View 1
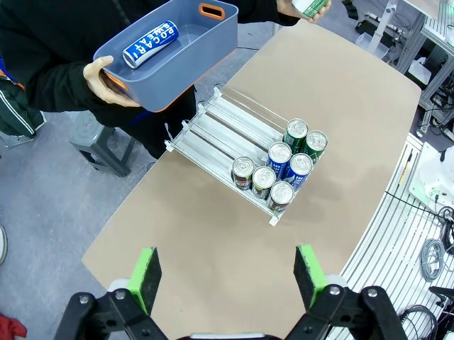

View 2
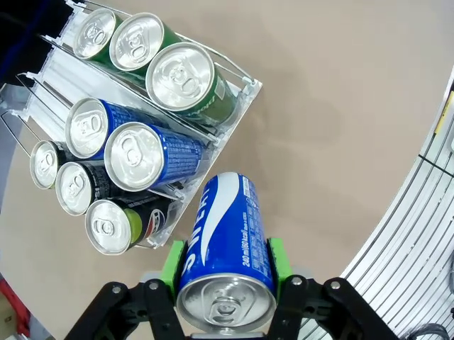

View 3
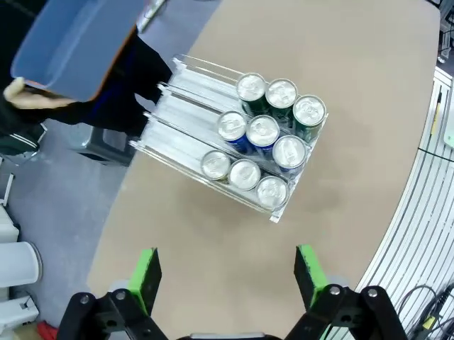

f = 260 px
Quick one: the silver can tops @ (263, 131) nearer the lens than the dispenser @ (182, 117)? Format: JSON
{"answer": true}
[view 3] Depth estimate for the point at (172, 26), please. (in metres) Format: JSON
{"answer_m": 1.734}
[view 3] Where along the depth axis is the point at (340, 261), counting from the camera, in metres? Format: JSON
{"answer_m": 0.472}
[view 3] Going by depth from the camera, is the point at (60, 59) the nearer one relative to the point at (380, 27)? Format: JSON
{"answer": true}
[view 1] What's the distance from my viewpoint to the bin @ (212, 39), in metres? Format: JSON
{"answer_m": 0.442}
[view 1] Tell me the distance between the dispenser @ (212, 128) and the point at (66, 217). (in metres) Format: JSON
{"answer_m": 1.516}
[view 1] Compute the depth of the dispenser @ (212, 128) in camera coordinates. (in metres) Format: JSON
{"answer_m": 0.741}
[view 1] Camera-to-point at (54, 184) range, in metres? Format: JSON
{"answer_m": 1.704}
